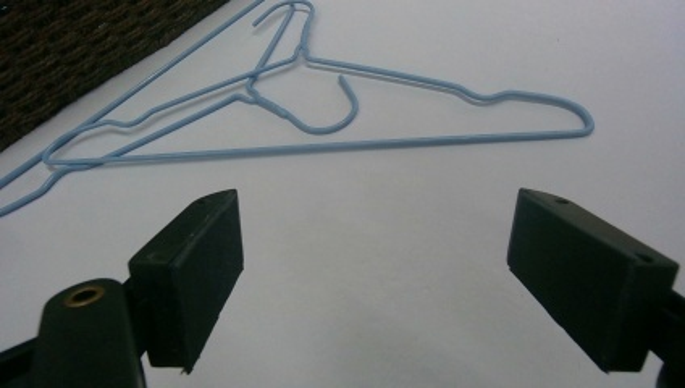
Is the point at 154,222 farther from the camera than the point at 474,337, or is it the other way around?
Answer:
the point at 154,222
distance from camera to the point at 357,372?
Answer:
163mm
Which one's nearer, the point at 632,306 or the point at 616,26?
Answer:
the point at 632,306
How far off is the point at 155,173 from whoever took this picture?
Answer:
255mm
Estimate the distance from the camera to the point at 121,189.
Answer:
250mm
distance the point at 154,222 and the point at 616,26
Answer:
371mm
